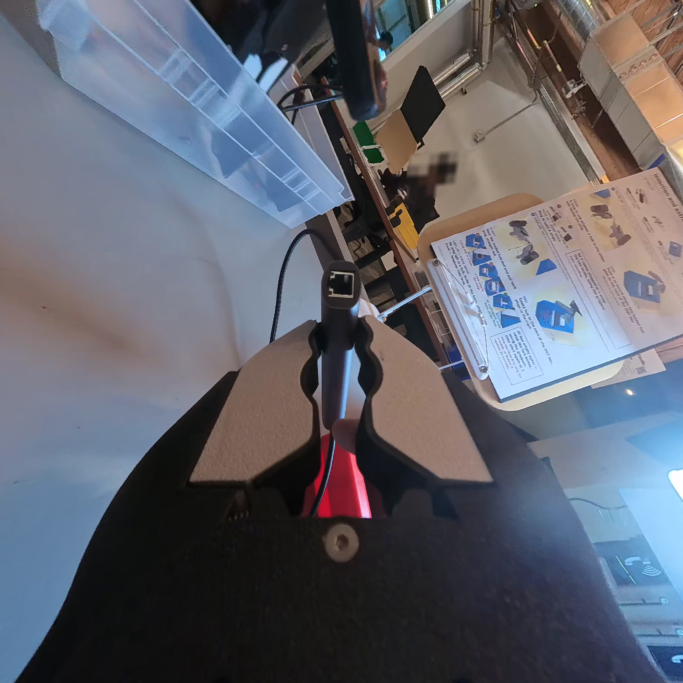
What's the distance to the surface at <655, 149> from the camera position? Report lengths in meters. Close to 2.260m.
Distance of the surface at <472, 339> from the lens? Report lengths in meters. Estimated at 0.448m.
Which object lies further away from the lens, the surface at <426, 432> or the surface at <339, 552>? The surface at <426, 432>, it's more distant.
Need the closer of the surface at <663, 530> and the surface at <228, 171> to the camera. The surface at <228, 171> is nearer the lens.
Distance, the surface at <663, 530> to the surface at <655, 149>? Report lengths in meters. Just about 3.218m.
